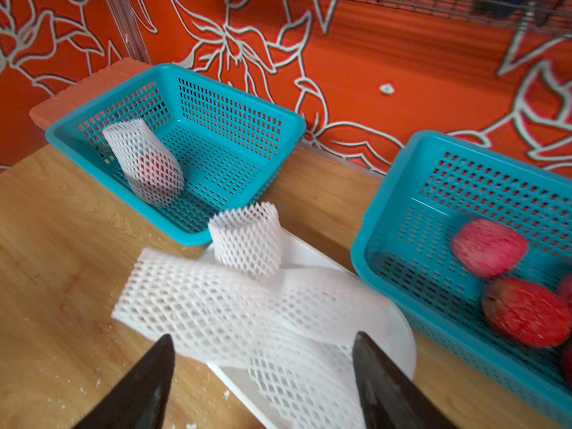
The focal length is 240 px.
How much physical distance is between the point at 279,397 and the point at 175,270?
0.150 m

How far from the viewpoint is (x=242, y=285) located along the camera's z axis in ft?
0.802

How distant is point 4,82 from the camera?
42.1cm

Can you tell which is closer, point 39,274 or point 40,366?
point 40,366

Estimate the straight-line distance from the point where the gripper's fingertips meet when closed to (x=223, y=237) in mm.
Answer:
159

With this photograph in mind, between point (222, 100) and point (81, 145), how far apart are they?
26.0 cm

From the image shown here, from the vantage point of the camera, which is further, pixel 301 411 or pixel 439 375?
pixel 439 375

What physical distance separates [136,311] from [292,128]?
31.8cm

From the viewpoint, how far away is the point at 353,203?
0.438 meters

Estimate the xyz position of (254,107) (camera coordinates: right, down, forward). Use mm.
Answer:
(-57, -175, 415)

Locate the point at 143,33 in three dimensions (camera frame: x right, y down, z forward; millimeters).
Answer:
(-364, -433, 573)

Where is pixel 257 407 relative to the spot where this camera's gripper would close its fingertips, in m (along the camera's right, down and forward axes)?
(-0.019, 0.113, 0.122)

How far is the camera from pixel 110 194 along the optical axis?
421 millimetres

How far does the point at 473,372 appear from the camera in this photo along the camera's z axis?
0.308 metres

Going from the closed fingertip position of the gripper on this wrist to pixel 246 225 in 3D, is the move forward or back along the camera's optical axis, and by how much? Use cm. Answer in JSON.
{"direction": "forward", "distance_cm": 15.1}

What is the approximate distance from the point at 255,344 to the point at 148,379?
0.642 ft

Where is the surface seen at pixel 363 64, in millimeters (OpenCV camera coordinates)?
(121, -222, 388)

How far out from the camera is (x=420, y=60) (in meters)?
0.350

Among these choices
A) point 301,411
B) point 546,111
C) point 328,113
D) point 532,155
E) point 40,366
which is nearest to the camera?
point 301,411

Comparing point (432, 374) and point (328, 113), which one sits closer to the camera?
point (432, 374)

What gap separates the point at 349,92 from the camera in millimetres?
429

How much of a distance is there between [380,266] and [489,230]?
0.454 feet

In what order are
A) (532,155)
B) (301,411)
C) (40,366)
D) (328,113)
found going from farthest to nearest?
(328,113), (532,155), (40,366), (301,411)

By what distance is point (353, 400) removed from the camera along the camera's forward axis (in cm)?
22.8

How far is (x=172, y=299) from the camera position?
0.219 meters

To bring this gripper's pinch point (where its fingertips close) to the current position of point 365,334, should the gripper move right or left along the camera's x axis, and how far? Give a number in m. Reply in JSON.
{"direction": "right", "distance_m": 0.038}

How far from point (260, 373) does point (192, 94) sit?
0.479m
